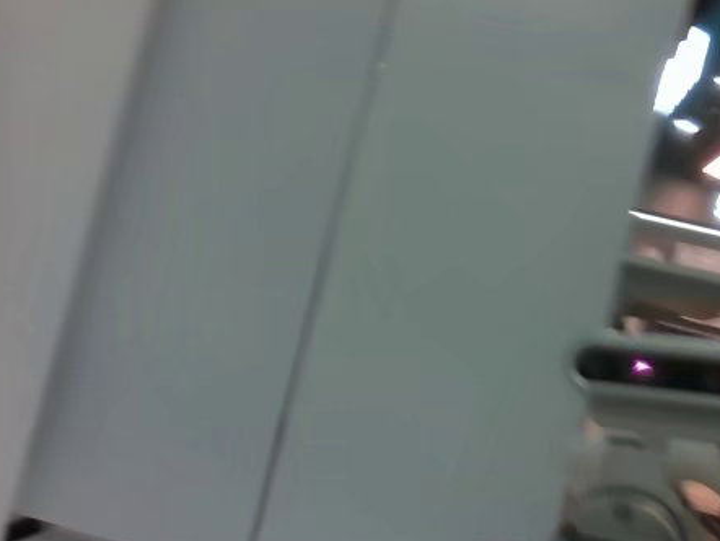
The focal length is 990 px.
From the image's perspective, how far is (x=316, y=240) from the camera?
0.89m

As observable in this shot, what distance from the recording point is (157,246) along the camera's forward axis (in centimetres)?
92.3

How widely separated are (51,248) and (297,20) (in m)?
0.30

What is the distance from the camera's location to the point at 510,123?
866 millimetres

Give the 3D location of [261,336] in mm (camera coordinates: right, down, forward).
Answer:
(-90, 61, 904)

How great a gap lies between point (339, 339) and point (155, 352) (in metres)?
0.18

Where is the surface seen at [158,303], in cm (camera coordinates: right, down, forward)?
(-18.9, 3.1, 92.3)

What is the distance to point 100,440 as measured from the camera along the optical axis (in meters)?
0.93

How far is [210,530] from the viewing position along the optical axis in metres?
0.91

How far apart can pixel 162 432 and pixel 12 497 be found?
155mm

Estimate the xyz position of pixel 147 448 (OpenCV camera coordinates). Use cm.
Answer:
(-20.1, 16.9, 92.5)

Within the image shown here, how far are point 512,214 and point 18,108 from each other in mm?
413

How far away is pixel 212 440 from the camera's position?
913 millimetres

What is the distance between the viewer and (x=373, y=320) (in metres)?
0.88

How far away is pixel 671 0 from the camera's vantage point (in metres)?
0.85

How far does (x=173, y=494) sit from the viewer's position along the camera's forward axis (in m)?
0.92

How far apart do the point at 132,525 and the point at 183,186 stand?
12.79 inches

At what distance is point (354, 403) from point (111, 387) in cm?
23.6
